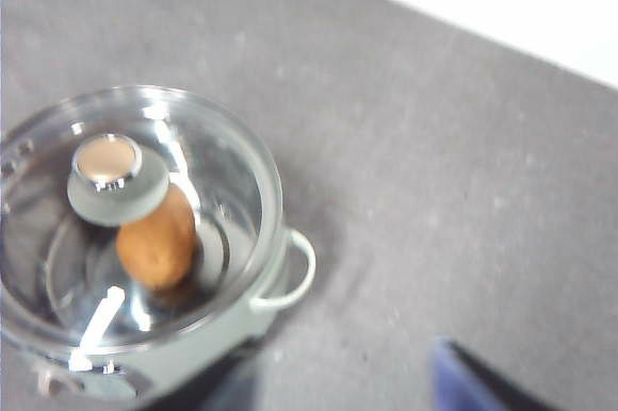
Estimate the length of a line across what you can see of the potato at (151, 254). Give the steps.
Physical size: about 7.0 cm
Endpoints: (127, 274), (193, 221)
Size in the image = sqrt((193 - 127)^2 + (274 - 221)^2) = 85 px
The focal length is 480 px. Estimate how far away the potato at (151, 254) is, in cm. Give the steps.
Depth = focal length * physical size / size in the image = 480 * 7.0 / 85 = 39.5 cm
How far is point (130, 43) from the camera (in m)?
0.646
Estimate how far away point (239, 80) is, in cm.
63.4
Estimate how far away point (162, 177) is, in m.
0.358
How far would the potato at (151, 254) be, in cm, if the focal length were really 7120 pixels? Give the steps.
Depth = focal length * physical size / size in the image = 7120 * 7.0 / 85 = 586.4 cm
